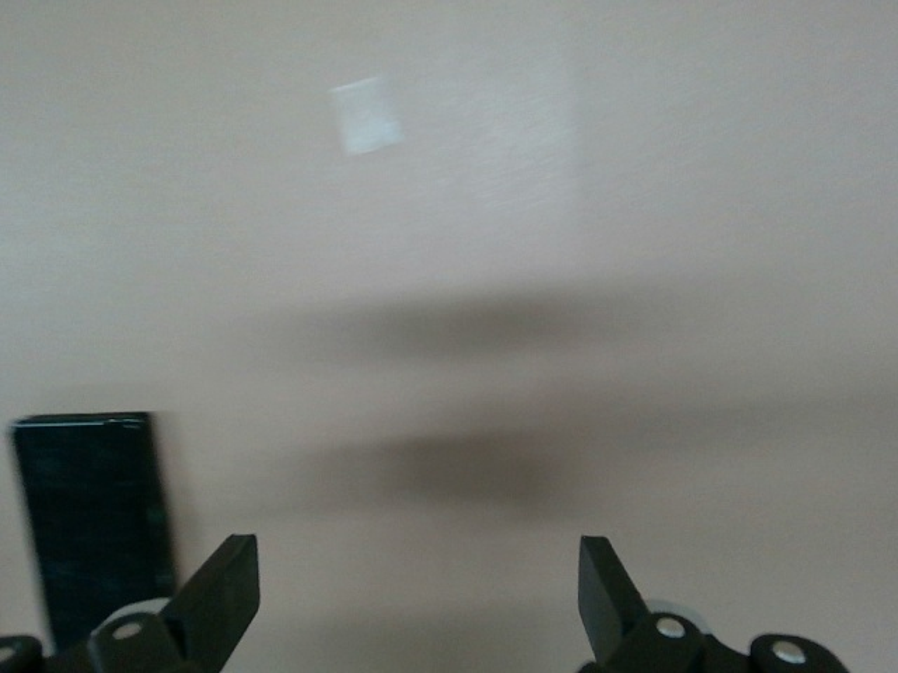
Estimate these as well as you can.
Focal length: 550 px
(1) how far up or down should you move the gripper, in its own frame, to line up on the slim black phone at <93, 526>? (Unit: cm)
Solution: down: 4.5 centimeters
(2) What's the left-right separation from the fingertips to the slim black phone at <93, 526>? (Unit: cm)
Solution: left: 17.9 centimeters
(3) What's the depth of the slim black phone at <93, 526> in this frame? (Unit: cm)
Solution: 28.3 centimeters
